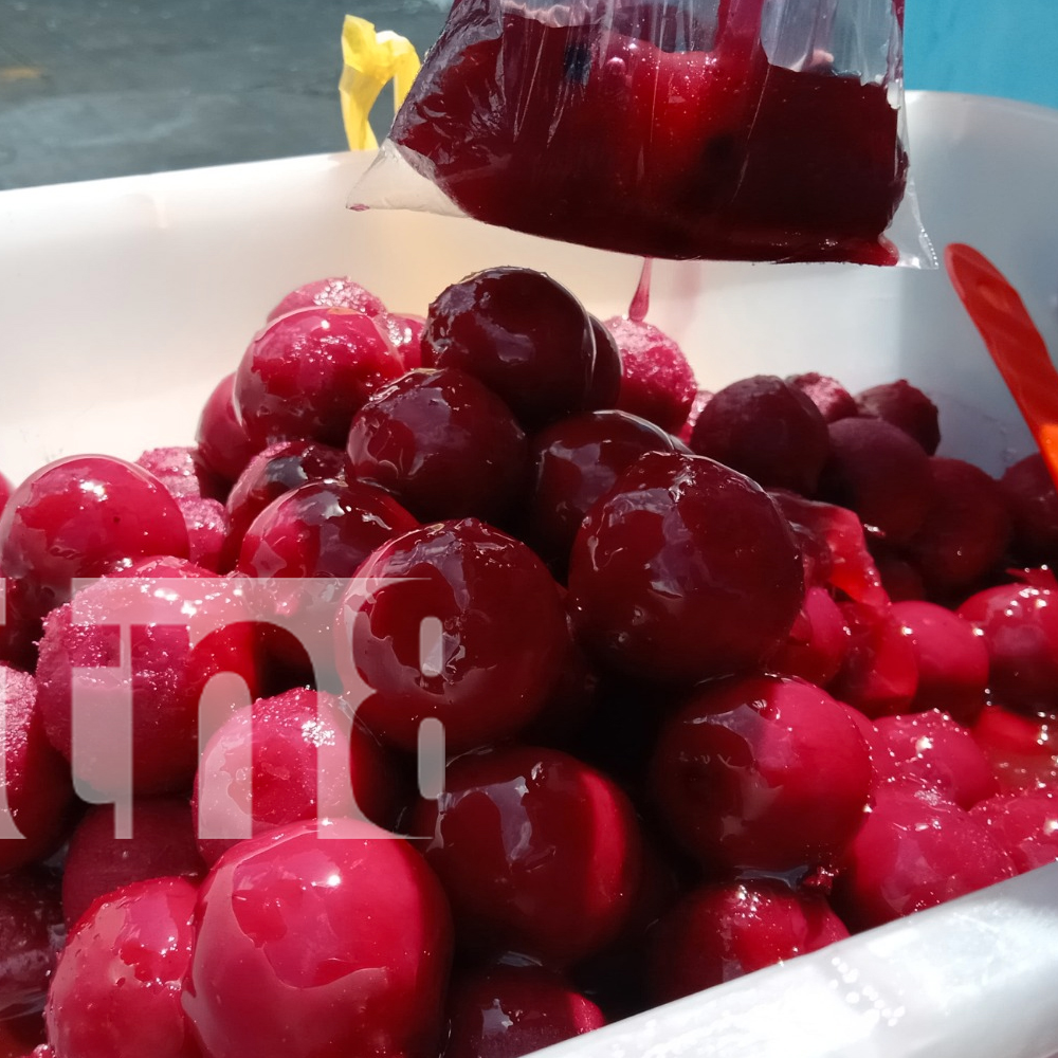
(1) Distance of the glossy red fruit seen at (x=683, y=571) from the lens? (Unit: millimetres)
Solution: 283 mm
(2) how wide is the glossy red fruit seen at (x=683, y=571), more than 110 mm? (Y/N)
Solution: N
